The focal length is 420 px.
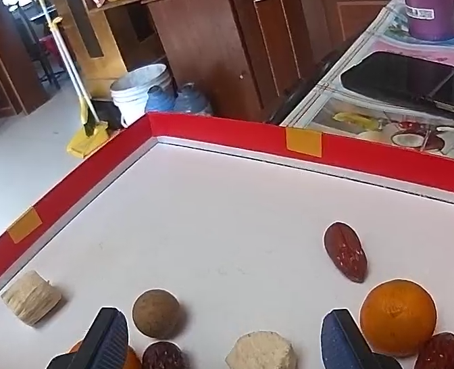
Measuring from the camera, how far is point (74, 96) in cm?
324.5

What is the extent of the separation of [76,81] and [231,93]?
105.0cm

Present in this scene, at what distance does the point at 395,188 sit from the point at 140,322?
16.2 cm

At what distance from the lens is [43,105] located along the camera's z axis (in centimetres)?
343.8

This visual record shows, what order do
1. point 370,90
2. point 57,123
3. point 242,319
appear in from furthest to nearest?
point 57,123
point 370,90
point 242,319

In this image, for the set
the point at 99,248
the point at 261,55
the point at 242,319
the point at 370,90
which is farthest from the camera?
the point at 261,55

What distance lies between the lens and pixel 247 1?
1.384 metres

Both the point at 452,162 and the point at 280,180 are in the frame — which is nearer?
the point at 452,162

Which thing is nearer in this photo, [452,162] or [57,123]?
[452,162]

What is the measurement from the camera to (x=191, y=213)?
256mm

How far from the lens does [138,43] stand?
2.048m

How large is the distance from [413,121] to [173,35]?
1.488m

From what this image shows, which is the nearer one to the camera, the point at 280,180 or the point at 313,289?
the point at 313,289

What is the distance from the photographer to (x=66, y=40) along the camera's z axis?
214.1 cm

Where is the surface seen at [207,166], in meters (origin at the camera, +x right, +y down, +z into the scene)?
(-0.014, -0.013, 0.293)

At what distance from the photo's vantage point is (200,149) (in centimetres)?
31.3

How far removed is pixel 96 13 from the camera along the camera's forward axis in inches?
74.88

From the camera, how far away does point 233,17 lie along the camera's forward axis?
1408 millimetres

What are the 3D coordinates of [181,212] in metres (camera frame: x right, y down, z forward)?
(-0.028, 0.018, 0.258)

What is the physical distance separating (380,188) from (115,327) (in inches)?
7.20

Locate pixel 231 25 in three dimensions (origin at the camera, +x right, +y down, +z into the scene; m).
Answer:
(0.017, -0.575, 1.433)

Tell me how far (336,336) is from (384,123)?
0.244 meters

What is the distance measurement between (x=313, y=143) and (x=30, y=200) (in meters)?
2.089
